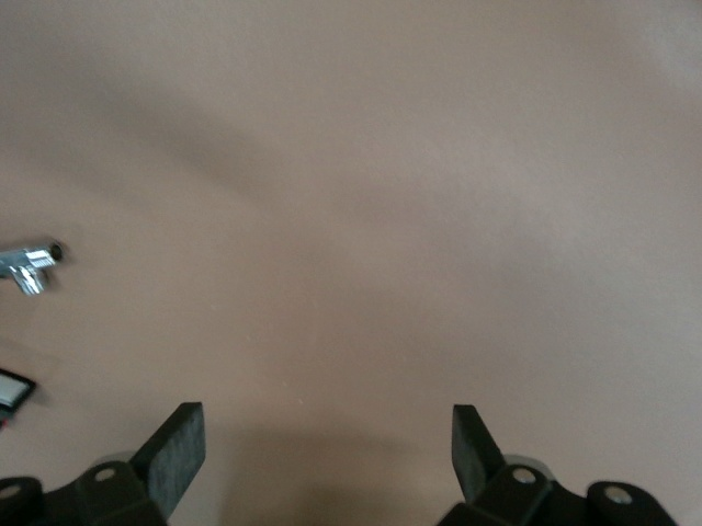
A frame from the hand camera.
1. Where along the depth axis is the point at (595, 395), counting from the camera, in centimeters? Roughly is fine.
The point at (595, 395) sits about 44 cm away.
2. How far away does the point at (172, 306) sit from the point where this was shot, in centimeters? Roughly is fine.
Roughly 37 cm from the viewpoint.
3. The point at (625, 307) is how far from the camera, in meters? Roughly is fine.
0.40 m.
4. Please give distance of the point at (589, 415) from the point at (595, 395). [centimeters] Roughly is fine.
Around 3 cm, point to point.
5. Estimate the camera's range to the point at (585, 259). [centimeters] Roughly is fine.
Its depth is about 38 cm.
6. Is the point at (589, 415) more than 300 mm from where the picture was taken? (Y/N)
Y
